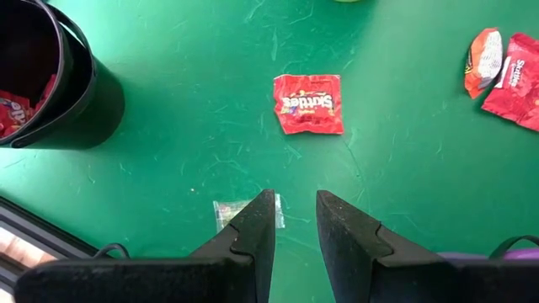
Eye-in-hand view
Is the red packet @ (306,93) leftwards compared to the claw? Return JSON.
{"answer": false}
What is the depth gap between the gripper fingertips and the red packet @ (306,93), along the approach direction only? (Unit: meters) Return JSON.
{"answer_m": 0.224}
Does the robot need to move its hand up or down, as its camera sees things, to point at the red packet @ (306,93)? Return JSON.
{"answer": "up"}
